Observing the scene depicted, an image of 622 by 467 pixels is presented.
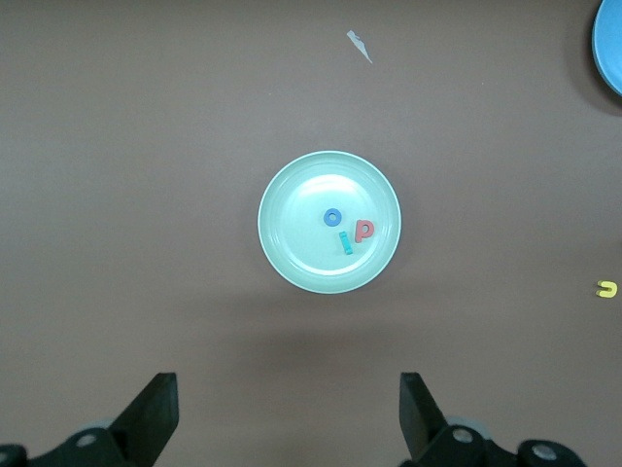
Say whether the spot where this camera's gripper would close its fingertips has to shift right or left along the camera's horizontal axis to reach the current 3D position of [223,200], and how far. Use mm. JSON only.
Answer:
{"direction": "left", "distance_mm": 121}

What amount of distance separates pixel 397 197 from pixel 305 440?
1.286 ft

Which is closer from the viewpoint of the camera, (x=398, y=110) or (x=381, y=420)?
(x=398, y=110)

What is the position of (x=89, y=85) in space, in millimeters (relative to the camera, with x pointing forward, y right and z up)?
(533, -320, 218)

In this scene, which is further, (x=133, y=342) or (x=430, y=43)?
(x=133, y=342)

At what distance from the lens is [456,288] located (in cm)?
55.2

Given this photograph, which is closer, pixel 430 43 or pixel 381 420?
pixel 430 43

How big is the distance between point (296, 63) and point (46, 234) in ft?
1.453

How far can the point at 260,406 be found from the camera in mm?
568

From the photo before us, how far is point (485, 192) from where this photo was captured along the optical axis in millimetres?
541

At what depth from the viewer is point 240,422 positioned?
57.0 centimetres

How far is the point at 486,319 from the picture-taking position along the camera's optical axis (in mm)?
555

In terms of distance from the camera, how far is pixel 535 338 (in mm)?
557

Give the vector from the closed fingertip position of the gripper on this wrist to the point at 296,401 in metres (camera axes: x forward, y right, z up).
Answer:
(0.403, -0.016, -0.184)

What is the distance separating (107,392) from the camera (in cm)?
56.8

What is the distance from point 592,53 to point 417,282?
403 millimetres

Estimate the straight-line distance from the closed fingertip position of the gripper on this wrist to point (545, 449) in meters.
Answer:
0.098

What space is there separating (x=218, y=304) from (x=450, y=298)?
343mm

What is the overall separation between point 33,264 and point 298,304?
398 millimetres

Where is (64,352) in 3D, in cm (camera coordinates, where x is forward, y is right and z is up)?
(56.4, -37.7, -17.3)

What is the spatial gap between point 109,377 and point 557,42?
32.04 inches

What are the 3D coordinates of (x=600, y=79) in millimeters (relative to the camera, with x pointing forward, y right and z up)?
(527, 404, 224)

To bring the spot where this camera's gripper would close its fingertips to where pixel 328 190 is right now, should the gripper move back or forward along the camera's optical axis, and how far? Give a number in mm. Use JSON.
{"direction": "forward", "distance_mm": 371}

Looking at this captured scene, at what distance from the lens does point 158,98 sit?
21.01 inches

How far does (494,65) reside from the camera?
1.729 ft
